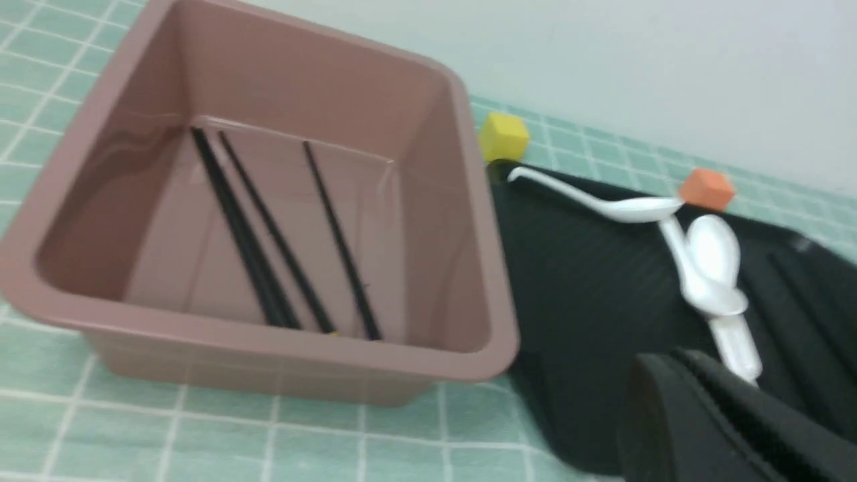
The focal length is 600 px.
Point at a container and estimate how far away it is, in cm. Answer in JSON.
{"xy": [123, 270], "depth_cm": 34.3}
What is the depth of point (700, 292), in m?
0.485
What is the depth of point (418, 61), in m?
0.448
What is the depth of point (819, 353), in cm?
52.5
